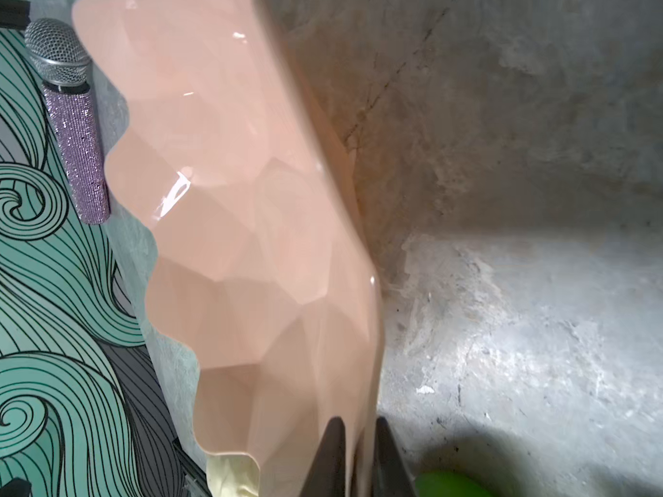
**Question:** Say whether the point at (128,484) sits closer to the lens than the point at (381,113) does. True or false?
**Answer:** false

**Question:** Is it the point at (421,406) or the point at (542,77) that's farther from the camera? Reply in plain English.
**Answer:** Looks like the point at (421,406).

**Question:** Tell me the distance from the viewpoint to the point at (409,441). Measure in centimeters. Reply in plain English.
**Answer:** It's roughly 18.2cm from the lens.

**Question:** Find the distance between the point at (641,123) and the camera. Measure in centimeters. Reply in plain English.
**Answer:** Maybe 8.2cm.

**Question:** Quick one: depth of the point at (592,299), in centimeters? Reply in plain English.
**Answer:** 10.0cm, roughly.

